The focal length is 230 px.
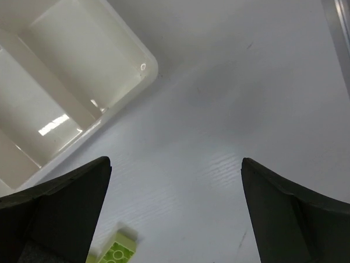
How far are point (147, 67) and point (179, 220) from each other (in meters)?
0.21

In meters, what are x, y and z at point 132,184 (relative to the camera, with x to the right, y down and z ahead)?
(-0.055, 0.069, 0.297)

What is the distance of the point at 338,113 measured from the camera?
0.32 metres

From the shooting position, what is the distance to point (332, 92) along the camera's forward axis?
0.31 m

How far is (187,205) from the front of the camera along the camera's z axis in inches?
12.24

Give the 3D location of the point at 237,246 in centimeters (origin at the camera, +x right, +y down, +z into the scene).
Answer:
(9.3, 17.0, 33.1)

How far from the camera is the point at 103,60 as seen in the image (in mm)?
265

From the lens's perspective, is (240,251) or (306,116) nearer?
(306,116)

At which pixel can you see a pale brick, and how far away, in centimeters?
(115, 255), 28.8 centimeters

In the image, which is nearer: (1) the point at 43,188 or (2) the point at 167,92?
(1) the point at 43,188

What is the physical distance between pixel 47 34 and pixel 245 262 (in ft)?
1.31

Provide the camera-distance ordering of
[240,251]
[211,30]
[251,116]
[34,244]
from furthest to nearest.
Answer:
[240,251], [251,116], [211,30], [34,244]

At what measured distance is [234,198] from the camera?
317 mm

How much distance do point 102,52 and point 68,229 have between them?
21.4cm

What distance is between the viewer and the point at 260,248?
0.363ft

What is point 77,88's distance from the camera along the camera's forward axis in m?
0.27

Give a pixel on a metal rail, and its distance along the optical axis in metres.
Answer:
(344, 53), 0.305 metres

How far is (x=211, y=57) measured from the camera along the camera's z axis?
0.925 ft

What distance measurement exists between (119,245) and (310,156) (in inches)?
11.30
